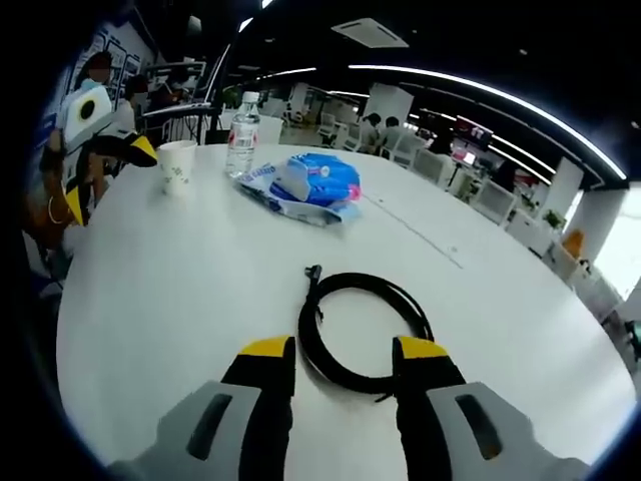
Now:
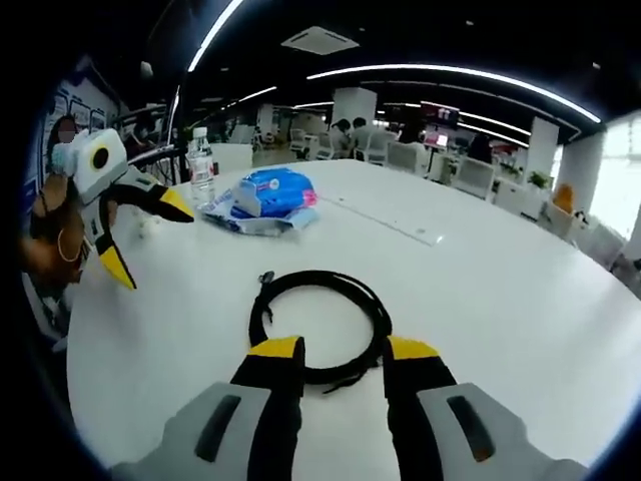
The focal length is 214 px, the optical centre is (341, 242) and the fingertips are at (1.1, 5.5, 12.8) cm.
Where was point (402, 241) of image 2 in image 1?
[433, 255]
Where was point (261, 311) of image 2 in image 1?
[314, 310]
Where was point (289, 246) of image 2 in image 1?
[333, 239]
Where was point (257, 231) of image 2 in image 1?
[300, 217]
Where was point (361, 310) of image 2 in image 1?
[407, 324]
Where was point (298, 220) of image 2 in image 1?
[345, 215]
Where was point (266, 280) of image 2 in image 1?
[315, 274]
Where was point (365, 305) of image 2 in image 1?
[411, 320]
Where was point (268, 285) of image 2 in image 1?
[318, 281]
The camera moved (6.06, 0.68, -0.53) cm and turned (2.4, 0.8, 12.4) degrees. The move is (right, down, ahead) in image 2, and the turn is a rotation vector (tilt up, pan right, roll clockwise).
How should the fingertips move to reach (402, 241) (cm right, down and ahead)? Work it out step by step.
In image 1: (433, 255)
Lens distortion: too large to triangulate
Estimated depth ≈ 34.7 cm
Right of the camera ≈ 10.1 cm
Down from the camera ≈ -0.3 cm
Offset = (right, down, depth) - fingertips = (10.1, -0.3, 34.7) - (1.1, 5.5, 12.8) = (9.0, -5.8, 21.9) cm
Between the fingers? no
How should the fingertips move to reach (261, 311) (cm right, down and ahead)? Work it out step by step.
In image 1: (314, 310)
Lens distortion: too large to triangulate
Estimated depth ≈ 17.8 cm
Right of the camera ≈ -7.3 cm
Down from the camera ≈ 6.2 cm
Offset = (right, down, depth) - fingertips = (-7.3, 6.2, 17.8) - (1.1, 5.5, 12.8) = (-8.4, 0.7, 5.0) cm
Between the fingers? no
